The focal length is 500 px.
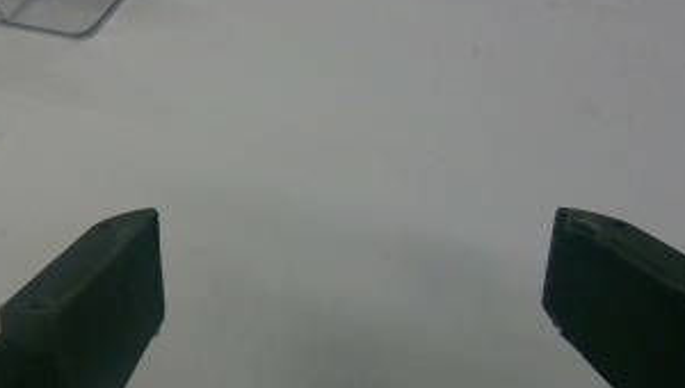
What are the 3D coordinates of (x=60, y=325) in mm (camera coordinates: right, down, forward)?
(-35, 16, 59)

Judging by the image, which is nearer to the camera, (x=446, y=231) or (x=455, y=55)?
(x=446, y=231)

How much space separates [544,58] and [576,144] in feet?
0.15

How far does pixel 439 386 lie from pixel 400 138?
0.09m

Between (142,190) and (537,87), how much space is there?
156mm

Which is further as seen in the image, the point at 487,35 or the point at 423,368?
the point at 487,35

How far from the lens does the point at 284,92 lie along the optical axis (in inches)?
7.81

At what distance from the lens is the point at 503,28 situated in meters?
0.22

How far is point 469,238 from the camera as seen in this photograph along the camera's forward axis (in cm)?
16.2

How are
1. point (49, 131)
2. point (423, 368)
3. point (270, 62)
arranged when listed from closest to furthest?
point (423, 368) < point (49, 131) < point (270, 62)

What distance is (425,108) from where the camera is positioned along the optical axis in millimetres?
195

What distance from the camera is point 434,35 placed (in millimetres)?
221

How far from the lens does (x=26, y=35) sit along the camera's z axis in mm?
217

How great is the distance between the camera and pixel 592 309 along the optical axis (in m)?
0.09

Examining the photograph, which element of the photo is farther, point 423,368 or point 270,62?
point 270,62

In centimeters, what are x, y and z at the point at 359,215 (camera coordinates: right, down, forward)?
(0.5, 0.7, 16.6)

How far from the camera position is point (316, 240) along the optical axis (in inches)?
6.28

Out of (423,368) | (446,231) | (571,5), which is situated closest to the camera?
(423,368)

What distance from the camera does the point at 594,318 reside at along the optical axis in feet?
0.28

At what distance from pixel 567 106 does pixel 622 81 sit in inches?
1.14

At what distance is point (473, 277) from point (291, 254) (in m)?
0.06

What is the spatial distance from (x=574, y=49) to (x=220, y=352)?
0.19 meters

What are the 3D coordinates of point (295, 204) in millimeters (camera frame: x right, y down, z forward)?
(-16, 4, 168)
